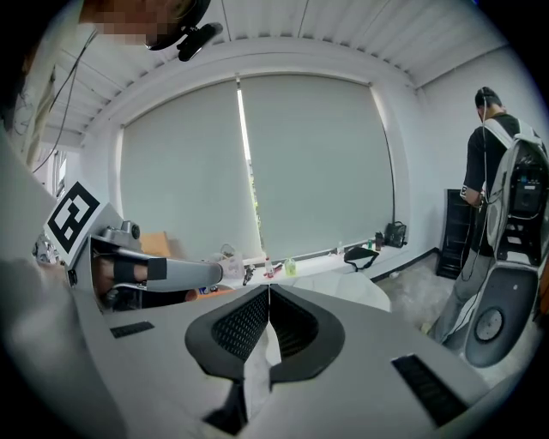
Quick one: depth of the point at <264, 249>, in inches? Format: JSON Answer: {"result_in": 49.0}
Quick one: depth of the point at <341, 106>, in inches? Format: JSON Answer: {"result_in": 43.4}
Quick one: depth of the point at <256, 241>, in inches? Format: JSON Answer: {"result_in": 49.1}
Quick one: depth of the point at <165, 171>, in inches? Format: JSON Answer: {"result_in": 41.5}
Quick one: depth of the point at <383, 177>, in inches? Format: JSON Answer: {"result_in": 50.1}
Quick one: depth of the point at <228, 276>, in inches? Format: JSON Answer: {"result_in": 45.7}
